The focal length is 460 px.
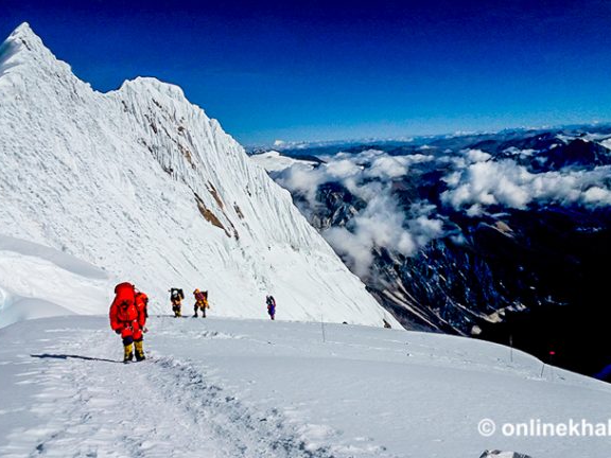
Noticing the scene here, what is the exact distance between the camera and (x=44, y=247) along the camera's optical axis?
3051cm

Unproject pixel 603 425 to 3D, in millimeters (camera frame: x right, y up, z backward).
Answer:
(5100, -3372, -7895)

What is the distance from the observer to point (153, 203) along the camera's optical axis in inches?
2750

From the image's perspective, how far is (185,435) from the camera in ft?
23.6

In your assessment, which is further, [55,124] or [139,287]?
[55,124]

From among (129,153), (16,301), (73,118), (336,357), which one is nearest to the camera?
(336,357)

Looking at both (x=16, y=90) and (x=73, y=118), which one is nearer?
(x=16, y=90)

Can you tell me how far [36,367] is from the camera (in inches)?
431

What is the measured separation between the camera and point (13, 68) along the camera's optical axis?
55.1 meters

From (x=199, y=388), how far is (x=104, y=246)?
44.2 m

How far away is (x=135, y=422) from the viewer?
7.61 metres

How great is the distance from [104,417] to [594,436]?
791 centimetres

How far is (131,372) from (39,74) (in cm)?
6084

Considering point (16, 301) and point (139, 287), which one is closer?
point (16, 301)

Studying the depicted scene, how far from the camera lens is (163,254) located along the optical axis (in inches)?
2374

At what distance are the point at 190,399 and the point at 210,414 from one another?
1010 millimetres

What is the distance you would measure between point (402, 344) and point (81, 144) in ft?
175

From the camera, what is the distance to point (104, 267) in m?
46.1

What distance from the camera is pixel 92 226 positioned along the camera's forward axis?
49.7 m

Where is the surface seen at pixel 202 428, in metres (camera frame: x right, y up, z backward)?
(-1.66, -3.21, -7.47)

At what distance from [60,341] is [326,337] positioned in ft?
32.5

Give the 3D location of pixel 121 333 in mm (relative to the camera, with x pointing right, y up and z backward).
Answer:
(-5124, -2917, -12987)

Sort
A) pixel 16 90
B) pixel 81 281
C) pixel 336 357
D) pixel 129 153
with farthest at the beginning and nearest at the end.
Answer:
pixel 129 153 → pixel 16 90 → pixel 81 281 → pixel 336 357
